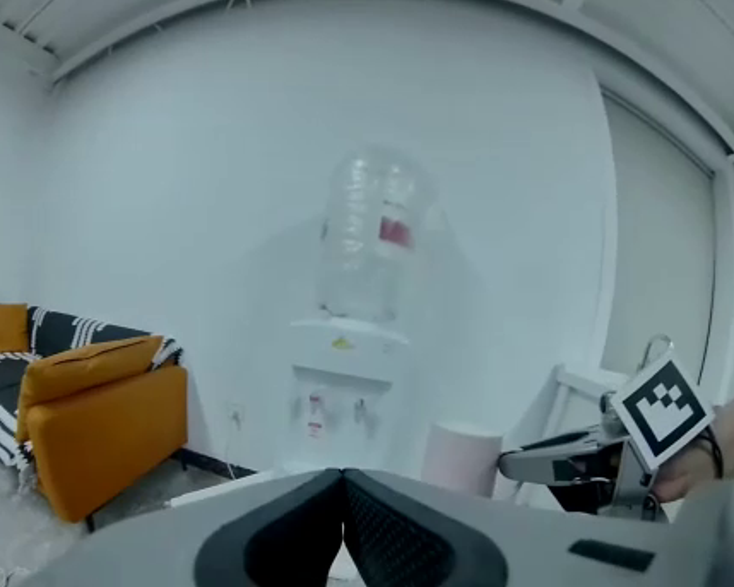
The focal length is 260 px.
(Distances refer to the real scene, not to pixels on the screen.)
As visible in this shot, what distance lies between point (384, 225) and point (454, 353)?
0.572 m

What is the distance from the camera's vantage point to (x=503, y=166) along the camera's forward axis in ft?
3.243

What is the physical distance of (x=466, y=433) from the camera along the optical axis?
0.222 metres

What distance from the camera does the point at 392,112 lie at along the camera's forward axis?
39.90 inches

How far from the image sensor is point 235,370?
94.9cm

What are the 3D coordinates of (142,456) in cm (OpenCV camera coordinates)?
(-85.7, 58.9, 64.1)

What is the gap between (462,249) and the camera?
3.187 feet

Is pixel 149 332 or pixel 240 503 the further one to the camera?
pixel 149 332

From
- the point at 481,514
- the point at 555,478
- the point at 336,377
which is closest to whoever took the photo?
the point at 481,514

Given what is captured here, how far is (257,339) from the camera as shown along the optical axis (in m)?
0.953

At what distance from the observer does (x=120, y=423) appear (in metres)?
0.569

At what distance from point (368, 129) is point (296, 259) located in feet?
2.007

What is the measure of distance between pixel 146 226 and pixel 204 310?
0.564m

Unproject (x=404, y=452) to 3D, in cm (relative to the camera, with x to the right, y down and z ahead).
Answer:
(16.7, 64.0, 92.0)

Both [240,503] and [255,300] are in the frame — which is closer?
[240,503]

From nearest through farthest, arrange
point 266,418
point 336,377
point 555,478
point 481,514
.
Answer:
point 481,514
point 555,478
point 336,377
point 266,418

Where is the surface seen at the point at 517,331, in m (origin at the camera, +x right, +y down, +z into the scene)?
(0.593, 0.130, 0.945)

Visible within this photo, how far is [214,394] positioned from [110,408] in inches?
17.69

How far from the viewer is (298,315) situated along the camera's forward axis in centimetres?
95.3

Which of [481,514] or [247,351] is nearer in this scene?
[481,514]

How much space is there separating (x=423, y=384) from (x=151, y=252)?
1.360 meters

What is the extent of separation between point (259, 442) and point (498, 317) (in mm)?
1116

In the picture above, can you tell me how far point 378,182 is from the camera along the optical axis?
66.7 cm
